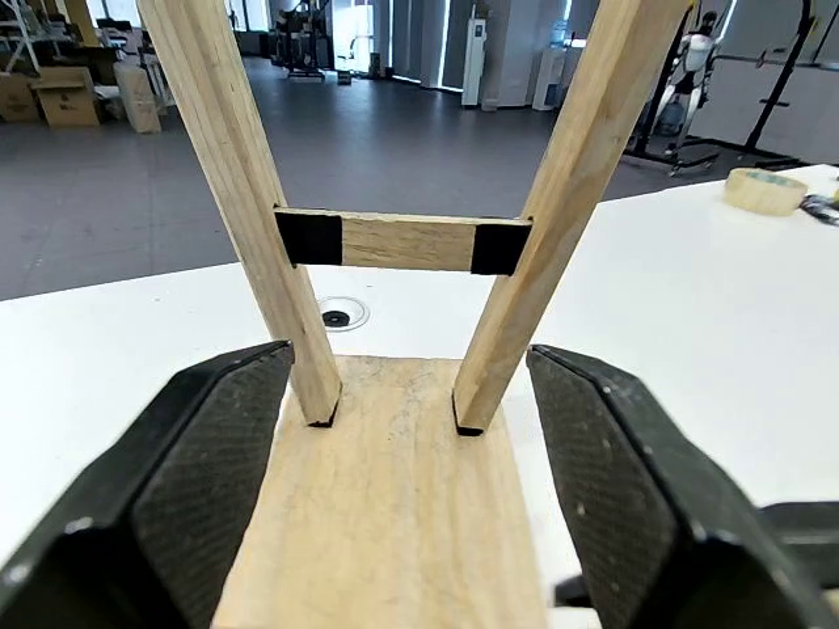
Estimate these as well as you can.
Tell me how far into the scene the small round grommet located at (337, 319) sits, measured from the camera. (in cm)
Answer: The small round grommet located at (337, 319) sits about 35.8 cm away.
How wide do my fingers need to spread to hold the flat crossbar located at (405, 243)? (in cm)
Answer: It's about 2.3 cm across.
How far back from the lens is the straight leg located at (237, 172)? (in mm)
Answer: Somewhere near 139 mm.
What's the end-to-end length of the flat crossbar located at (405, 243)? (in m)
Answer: Roughly 0.096 m at its longest.
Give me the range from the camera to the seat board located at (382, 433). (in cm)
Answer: That's 22.0 cm.
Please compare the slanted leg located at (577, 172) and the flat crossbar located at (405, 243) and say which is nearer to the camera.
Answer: The slanted leg, I think.
